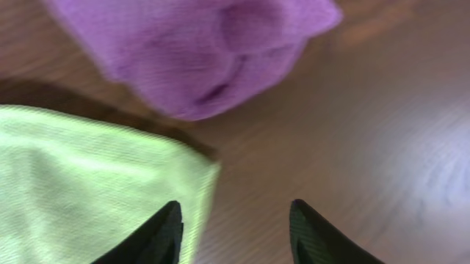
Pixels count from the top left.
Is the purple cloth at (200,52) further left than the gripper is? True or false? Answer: true
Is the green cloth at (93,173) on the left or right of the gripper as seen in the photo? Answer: left
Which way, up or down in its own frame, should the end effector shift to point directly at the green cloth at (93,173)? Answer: down
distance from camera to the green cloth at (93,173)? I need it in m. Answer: 0.167m
